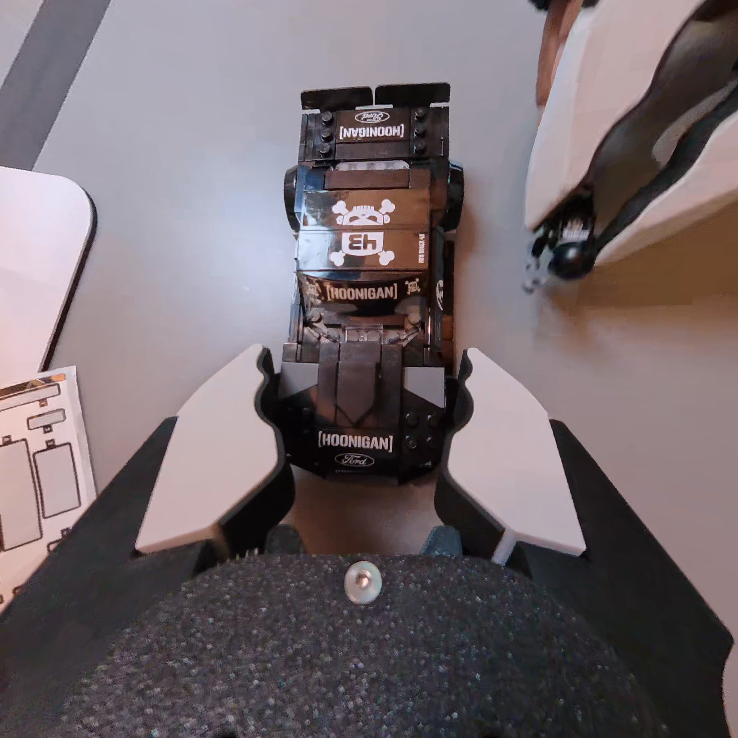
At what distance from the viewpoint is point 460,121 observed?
162mm

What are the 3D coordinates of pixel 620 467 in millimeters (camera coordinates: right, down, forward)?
(108, 42, 132)

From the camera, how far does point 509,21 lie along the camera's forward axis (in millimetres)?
167

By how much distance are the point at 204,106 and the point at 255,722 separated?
0.830 feet

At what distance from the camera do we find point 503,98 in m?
0.161

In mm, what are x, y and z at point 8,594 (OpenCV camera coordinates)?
(-161, 101, 139)

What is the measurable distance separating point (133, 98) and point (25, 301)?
0.437 ft

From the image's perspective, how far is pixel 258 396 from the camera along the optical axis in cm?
9.4

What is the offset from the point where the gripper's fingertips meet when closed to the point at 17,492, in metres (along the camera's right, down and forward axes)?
(-0.165, 0.068, 0.003)

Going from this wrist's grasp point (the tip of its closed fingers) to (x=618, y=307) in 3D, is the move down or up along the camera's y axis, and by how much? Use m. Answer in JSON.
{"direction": "up", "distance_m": 0.019}

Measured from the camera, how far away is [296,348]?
0.414ft

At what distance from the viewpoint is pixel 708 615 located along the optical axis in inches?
4.54

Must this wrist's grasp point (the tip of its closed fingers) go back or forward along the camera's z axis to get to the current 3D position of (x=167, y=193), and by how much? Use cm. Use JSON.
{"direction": "forward", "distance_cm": 2.9}

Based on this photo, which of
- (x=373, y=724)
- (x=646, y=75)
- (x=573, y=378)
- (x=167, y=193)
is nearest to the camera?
(x=373, y=724)

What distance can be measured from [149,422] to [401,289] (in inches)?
5.55

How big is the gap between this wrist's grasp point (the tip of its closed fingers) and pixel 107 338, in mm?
139

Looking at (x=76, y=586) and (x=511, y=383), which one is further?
(x=511, y=383)

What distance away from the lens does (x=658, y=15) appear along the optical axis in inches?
3.04

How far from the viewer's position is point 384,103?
0.136m

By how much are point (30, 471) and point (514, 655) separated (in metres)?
0.212

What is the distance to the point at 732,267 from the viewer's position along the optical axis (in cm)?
13.9

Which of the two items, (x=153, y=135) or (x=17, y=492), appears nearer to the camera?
(x=17, y=492)

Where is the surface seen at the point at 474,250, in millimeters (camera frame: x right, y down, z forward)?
(52, -58, 152)

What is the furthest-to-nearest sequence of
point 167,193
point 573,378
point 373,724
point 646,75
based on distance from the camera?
1. point 167,193
2. point 573,378
3. point 646,75
4. point 373,724

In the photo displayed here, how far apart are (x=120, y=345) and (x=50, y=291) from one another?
51 millimetres

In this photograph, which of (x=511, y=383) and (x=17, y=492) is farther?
(x=17, y=492)

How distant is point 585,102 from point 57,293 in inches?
9.68
